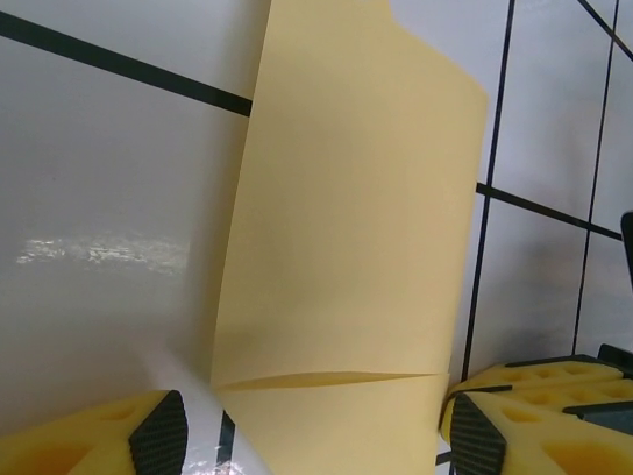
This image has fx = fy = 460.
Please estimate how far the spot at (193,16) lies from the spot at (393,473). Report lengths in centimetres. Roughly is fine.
It comes to 14 cm.

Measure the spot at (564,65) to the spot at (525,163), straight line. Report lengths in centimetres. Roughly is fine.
The distance is about 6 cm.

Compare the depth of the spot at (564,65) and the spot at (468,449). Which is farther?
The spot at (564,65) lies farther out.

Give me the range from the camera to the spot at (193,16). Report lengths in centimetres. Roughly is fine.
The camera is 10 cm from the spot at (193,16).

